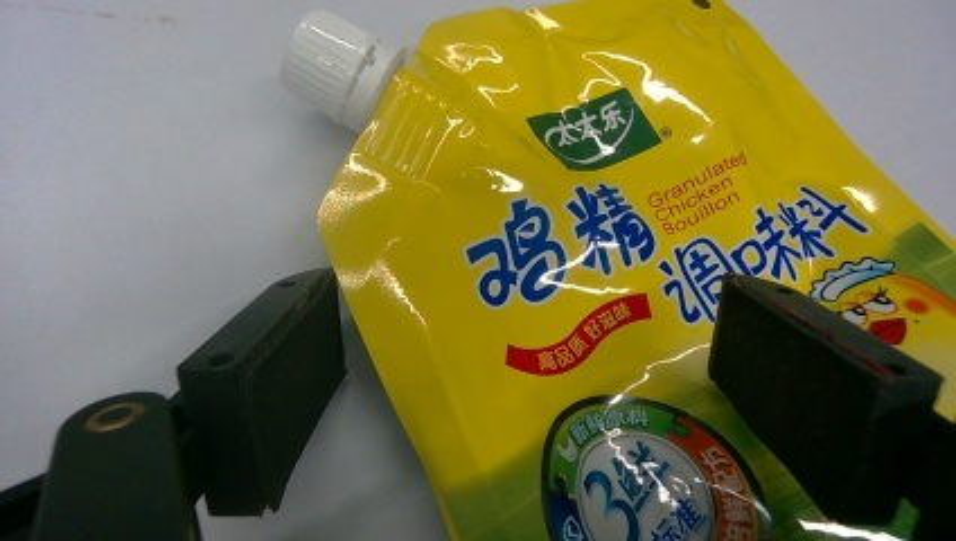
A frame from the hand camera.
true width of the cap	0.8 in
